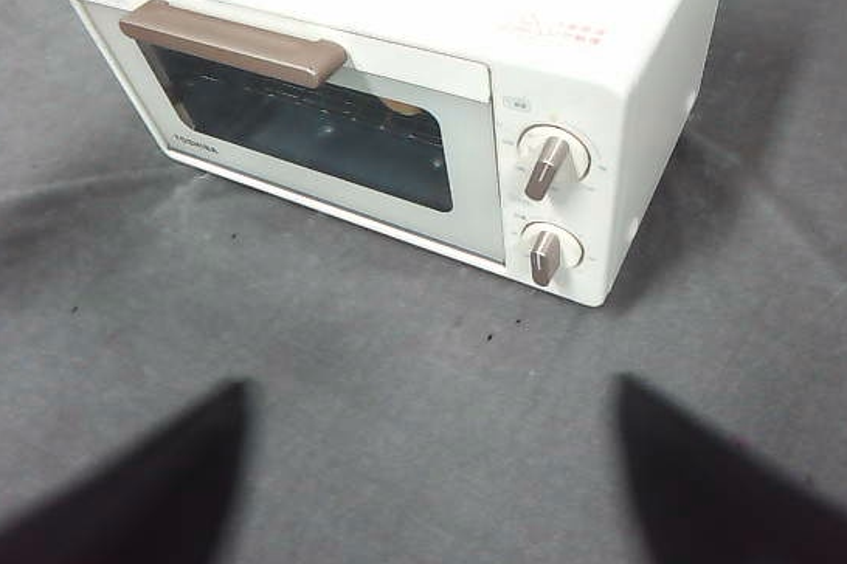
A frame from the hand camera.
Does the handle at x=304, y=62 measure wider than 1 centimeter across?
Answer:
yes
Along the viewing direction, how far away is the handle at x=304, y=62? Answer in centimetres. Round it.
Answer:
Close to 35 centimeters.
